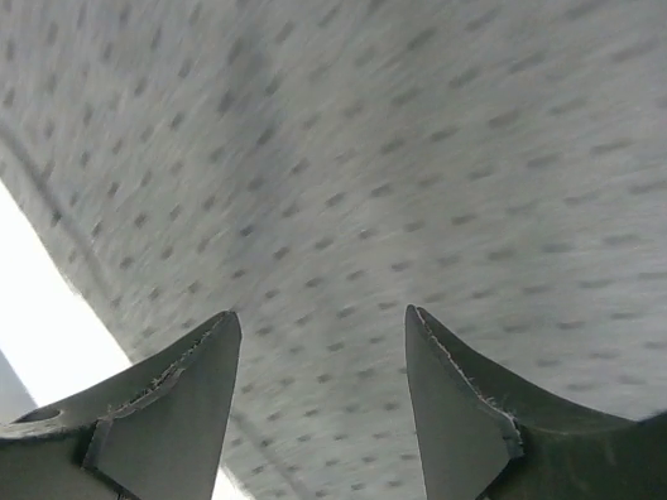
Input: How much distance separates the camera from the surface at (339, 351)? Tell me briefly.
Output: 26.0 cm, roughly.
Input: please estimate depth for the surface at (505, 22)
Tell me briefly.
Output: Maybe 18.6 cm.
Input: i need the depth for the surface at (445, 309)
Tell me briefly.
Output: Depth: 23.5 cm.
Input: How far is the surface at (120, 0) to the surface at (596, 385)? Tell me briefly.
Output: Estimated: 27.9 cm.
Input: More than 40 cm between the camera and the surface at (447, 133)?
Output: No
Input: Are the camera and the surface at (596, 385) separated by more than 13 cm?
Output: Yes
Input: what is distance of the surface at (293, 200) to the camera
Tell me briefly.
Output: Approximately 23.5 cm.
